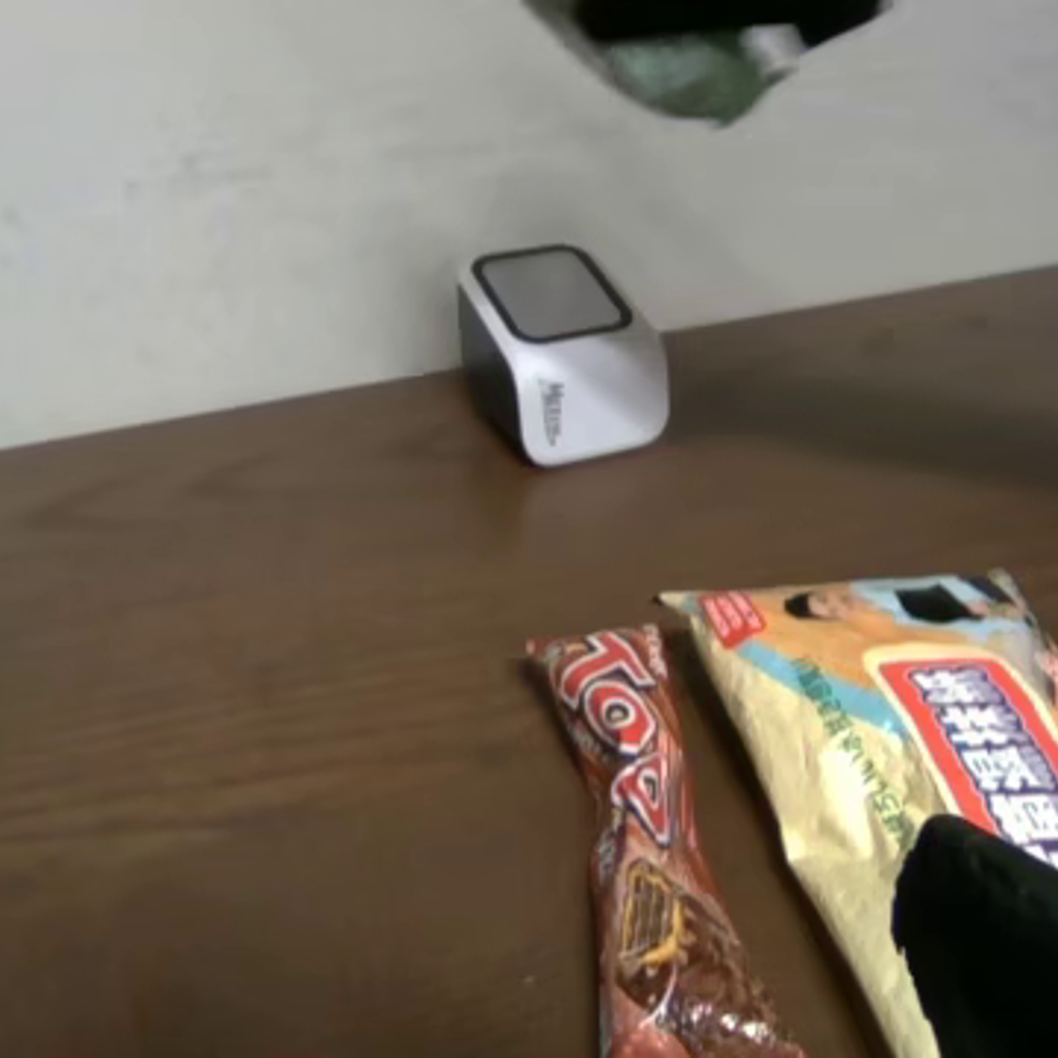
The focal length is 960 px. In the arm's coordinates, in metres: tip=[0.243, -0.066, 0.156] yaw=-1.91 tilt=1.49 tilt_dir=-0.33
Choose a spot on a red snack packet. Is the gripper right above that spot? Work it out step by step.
Red snack packet: at (689, 1003)
Where the gripper would land: below the image
Error right in the image ≈ 0.057 m
Error up in the image ≈ 0.077 m
Image right, in the arm's axes = (cos(yaw), sin(yaw)) = (cos(-1.91), sin(-1.91)) = (-0.333, -0.943)
Image up, in the arm's axes = (-sin(yaw), cos(yaw)) = (0.943, -0.333)
Move = error right × image right + error up × image up = 0.057 × (-0.333, -0.943) + 0.077 × (0.943, -0.333) = (0.054, -0.079) m
New position = tip + move = (0.243, -0.066) + (0.054, -0.079) = (0.297, -0.145) m
Distance to move = √(0.054² + (-0.079)²) = 0.096 m
Lined up (within 0.02 m)? 0.096 ≥ 0.02, so no
